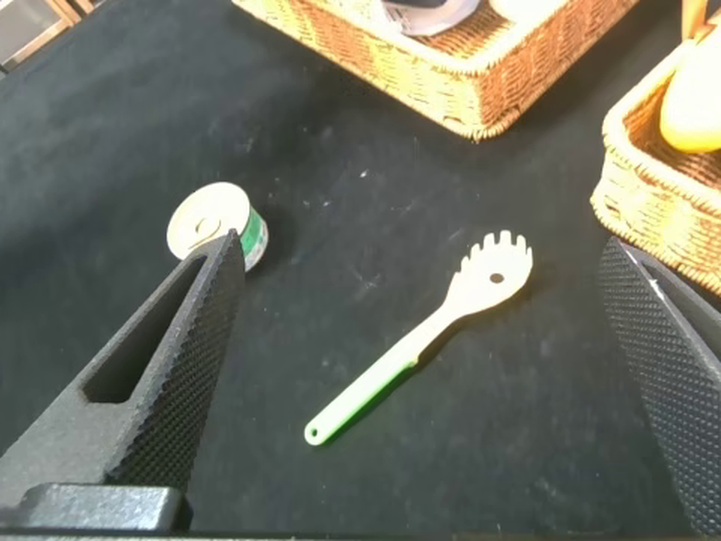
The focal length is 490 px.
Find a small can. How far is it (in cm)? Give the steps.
Location: (215, 211)
Edges: (174, 216), (266, 231)
Span in the image = sqrt((266 - 174)**2 + (231 - 216)**2) = 93 px
Actual span ~ 7.0 cm
Depth = focal length * actual span / span in the image = 490 * 7.0 / 93 = 36.9 cm
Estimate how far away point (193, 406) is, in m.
0.098
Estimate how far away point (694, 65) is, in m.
0.250
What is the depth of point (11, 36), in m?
2.001
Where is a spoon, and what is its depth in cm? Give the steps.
Location: (493, 275)
Edges: (320, 444), (524, 239)
Span in the image = sqrt((524 - 320)**2 + (444 - 239)**2) = 289 px
Actual span ~ 17.7 cm
Depth = focal length * actual span / span in the image = 490 * 17.7 / 289 = 30.0 cm
